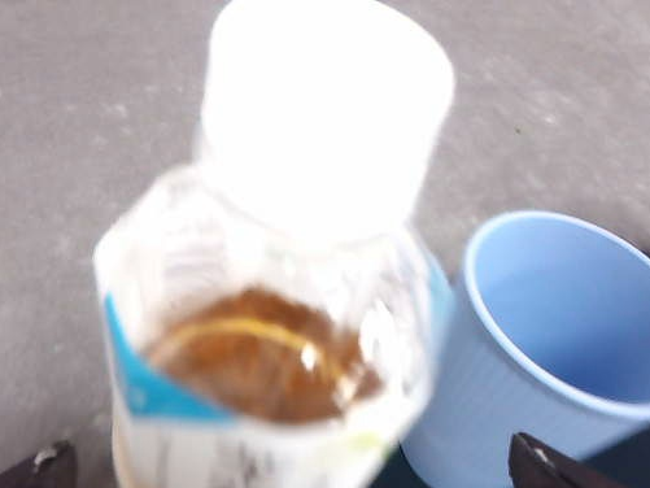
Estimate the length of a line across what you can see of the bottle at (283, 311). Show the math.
Physical size: about 6.0 cm
Edges: (99, 298), (432, 322)
Size in pixels = sqrt((432 - 99)^2 + (322 - 298)^2) = 334 px
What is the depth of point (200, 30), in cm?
47.1
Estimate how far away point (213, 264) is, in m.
0.092
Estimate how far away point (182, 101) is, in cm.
41.1
